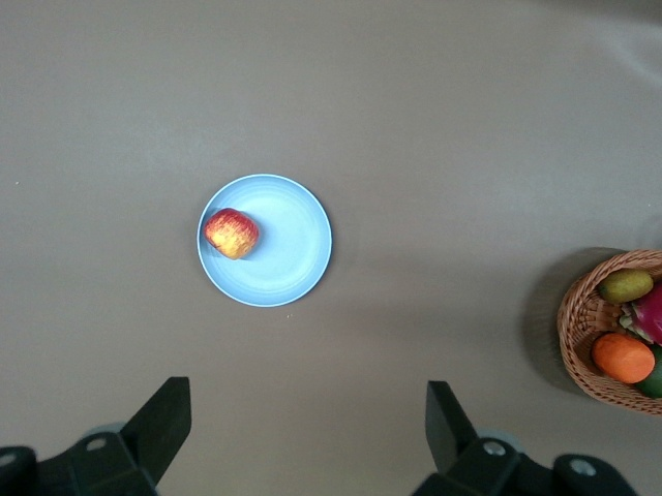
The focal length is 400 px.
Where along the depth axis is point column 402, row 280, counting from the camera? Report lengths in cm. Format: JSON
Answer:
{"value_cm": 63.6}
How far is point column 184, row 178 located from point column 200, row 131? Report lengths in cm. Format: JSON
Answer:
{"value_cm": 7.3}
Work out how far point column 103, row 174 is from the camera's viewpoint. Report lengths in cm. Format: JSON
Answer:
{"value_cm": 60.0}
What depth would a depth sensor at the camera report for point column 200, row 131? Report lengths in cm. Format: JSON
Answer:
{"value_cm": 59.8}
